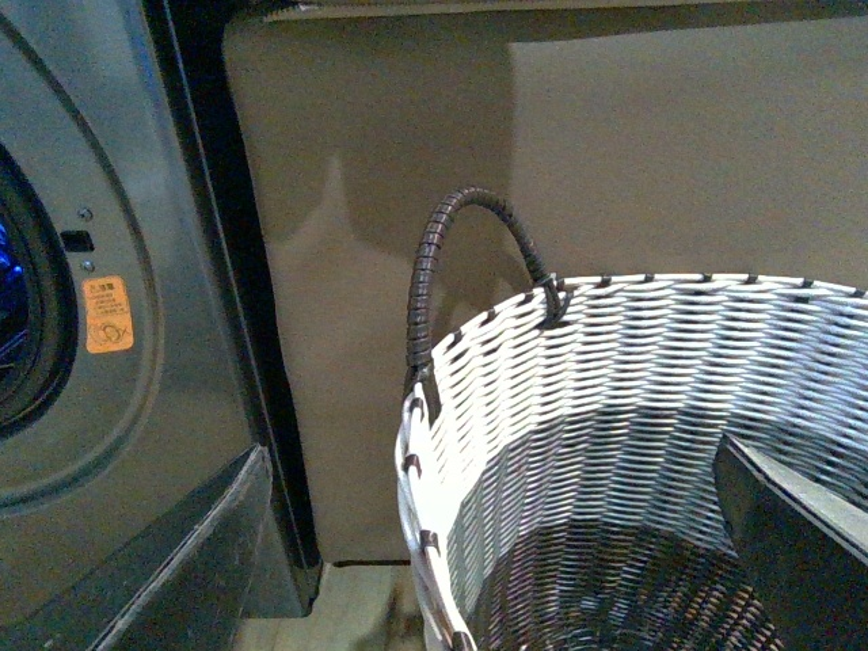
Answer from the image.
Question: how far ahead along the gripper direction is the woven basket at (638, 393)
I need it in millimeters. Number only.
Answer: 284

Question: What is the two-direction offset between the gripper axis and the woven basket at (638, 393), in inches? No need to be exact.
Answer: 6 to the right, then 8 down

